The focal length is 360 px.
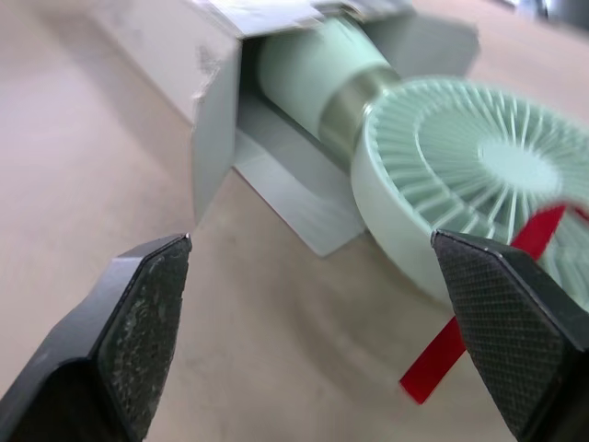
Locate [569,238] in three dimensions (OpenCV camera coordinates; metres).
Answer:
(0.093, 0.007, 0.122)

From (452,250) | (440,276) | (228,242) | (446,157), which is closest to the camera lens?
(452,250)

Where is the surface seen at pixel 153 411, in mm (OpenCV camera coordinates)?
(-28, 38, 70)

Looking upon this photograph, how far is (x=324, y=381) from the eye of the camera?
145 mm

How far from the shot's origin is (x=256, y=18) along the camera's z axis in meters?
0.171

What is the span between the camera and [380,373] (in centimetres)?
15.0

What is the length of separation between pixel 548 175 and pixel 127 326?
0.161 metres

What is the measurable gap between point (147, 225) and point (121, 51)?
0.639 ft

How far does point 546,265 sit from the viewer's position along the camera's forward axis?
0.367ft

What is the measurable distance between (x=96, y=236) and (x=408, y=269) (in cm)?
14.8

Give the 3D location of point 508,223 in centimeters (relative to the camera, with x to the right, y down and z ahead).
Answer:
(7.3, 0.2, 12.4)

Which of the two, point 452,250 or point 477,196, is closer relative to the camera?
point 452,250

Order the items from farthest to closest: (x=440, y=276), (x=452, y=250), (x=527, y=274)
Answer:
1. (x=440, y=276)
2. (x=452, y=250)
3. (x=527, y=274)

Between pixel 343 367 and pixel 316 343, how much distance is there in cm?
1.5

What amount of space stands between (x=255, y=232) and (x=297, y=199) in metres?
0.036

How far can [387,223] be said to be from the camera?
5.02 inches

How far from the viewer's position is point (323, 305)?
17.0 cm

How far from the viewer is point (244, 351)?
14.9cm

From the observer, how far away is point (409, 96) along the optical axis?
0.556ft

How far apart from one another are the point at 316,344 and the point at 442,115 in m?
0.117

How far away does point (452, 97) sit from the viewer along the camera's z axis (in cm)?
17.6

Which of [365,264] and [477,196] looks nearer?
[477,196]
